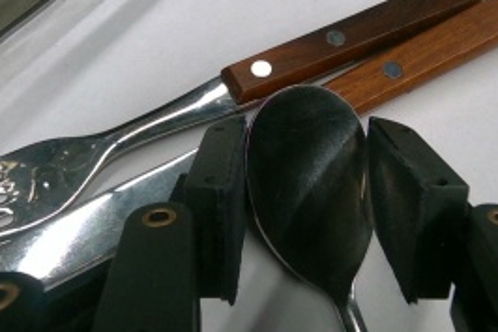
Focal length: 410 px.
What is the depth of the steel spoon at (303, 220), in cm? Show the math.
True size ≈ 2.4 cm
Edges: (258, 224), (368, 215)
Size in the image = sqrt((368 - 258)^2 + (224 - 215)^2) = 110 px
Distance = focal length * true size / size in the image = 410 * 2.4 / 110 = 8.9 cm
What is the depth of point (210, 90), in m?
0.121
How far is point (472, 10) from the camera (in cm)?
14.0
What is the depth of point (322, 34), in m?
0.128
